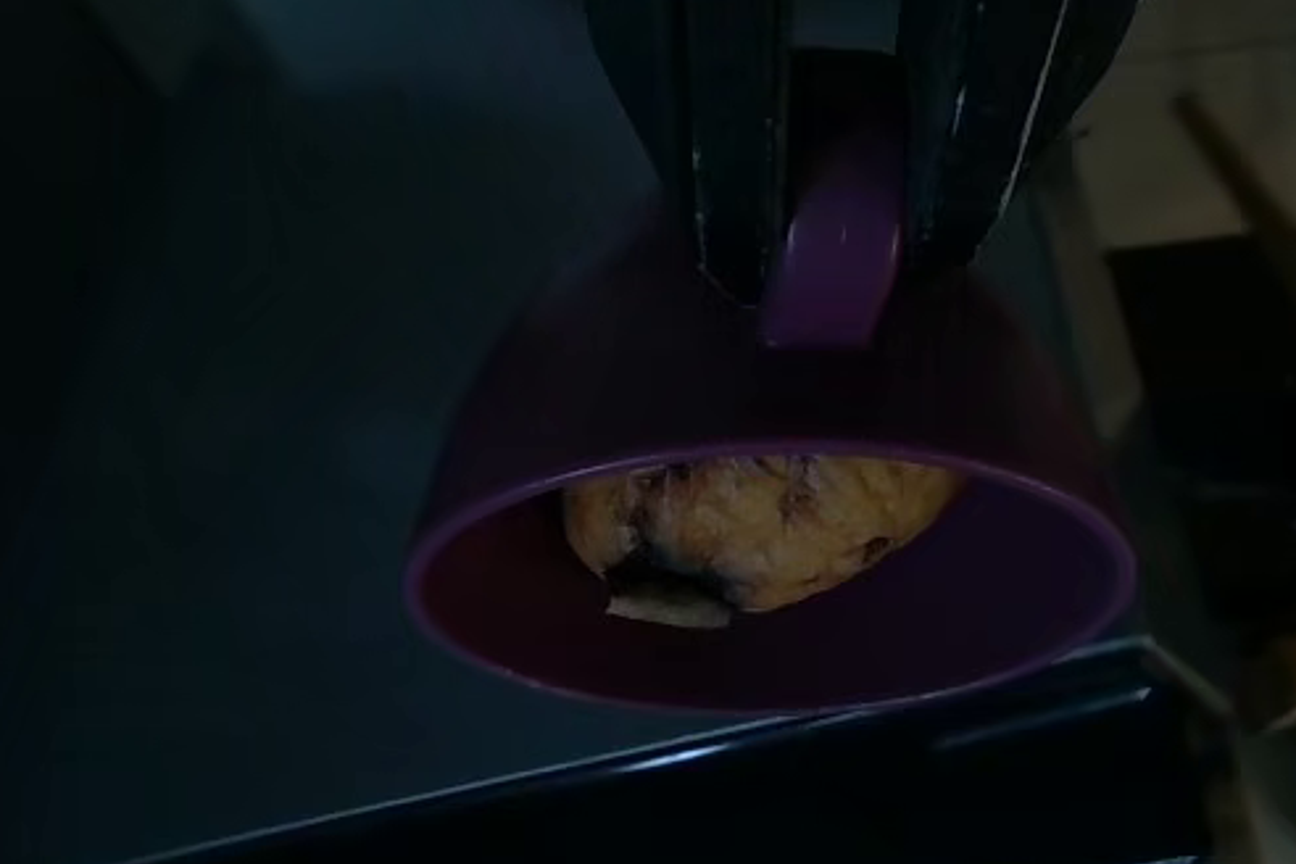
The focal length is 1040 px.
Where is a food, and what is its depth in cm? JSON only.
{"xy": [696, 543], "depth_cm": 15.2}
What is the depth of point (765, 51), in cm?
7.1
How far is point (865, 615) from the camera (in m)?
0.178
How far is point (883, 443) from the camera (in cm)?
8.6
